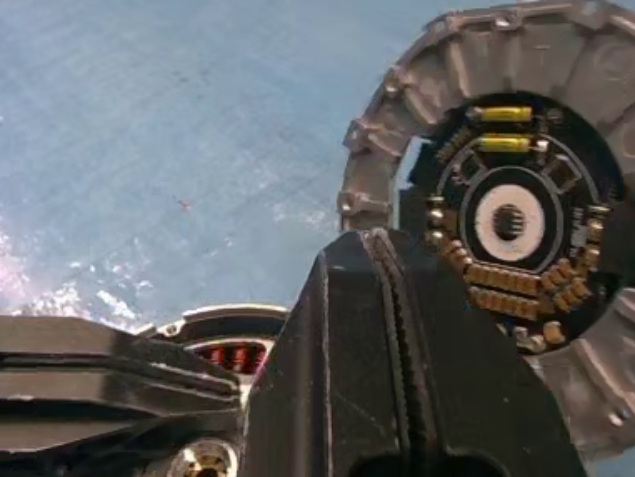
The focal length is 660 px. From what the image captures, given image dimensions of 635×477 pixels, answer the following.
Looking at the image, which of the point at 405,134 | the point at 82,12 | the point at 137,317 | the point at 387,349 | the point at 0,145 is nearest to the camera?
the point at 387,349

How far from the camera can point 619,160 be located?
0.367 ft

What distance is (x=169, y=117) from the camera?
0.965 feet

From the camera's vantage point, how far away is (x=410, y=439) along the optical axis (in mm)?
65

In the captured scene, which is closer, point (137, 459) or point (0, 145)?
point (137, 459)

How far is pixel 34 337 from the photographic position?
0.145 meters

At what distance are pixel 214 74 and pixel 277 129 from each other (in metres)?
0.057

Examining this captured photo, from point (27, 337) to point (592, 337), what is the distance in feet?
0.376

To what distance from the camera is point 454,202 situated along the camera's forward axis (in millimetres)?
140

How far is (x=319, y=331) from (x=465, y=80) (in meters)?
0.074

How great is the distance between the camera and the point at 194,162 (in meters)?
0.272

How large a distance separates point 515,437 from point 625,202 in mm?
65

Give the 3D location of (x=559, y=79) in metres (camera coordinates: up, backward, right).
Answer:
(0.028, -0.116, 0.043)

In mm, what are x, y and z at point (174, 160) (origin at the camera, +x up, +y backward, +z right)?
(33, -274, -60)

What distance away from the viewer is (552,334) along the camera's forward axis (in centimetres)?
12.6

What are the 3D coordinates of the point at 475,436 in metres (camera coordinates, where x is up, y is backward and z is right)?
(-0.018, -0.064, 0.015)

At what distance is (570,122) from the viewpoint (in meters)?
0.119

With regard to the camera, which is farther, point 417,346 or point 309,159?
point 309,159

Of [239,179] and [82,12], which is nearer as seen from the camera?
[239,179]

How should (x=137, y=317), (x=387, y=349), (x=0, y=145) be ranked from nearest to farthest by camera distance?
(x=387, y=349) → (x=137, y=317) → (x=0, y=145)

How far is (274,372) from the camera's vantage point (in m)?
0.072

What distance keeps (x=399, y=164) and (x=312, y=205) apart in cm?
11.0
